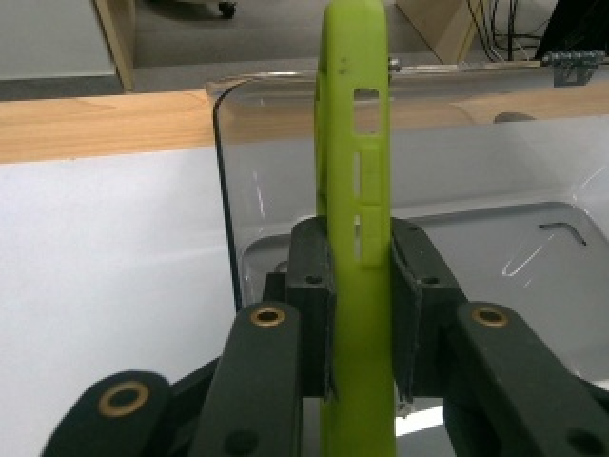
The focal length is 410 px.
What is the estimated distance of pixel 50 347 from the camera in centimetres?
18.9

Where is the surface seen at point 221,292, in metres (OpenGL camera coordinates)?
(-0.042, -0.032, -0.212)

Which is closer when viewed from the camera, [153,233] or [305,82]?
[305,82]

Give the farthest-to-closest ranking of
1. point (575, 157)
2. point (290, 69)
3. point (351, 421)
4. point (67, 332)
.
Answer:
point (290, 69)
point (575, 157)
point (67, 332)
point (351, 421)

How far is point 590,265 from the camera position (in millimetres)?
236

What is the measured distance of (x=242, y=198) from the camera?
0.252 meters

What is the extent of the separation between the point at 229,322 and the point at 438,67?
0.152 meters

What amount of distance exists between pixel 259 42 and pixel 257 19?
7.22 inches

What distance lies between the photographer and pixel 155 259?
22.1cm

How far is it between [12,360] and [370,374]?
17.4 centimetres

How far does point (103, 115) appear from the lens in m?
0.323

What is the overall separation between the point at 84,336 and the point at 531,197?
0.272 meters

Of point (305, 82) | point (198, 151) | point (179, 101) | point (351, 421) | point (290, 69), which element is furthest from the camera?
point (290, 69)

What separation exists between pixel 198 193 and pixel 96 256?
0.219 ft

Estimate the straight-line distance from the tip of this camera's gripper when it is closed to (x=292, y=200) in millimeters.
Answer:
142

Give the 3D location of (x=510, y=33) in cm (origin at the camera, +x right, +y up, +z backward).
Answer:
(81.0, 76.6, -159.0)

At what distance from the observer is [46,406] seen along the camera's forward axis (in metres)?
0.174

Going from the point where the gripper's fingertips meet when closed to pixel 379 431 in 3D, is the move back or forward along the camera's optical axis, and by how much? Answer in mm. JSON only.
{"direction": "back", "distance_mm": 23}

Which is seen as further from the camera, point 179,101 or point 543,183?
point 179,101

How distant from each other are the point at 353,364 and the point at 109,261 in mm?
171

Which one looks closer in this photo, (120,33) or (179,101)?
(179,101)

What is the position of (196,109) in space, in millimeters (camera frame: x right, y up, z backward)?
(-86, 96, -333)

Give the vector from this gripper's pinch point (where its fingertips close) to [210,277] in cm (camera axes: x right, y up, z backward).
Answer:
(-6.1, -1.8, -10.4)

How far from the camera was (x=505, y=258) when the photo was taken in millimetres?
236

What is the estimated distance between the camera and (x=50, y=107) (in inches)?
12.81

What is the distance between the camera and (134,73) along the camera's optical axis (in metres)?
1.413

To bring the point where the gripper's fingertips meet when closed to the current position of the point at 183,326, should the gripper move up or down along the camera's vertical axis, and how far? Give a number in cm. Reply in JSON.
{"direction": "down", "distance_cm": 4.0}
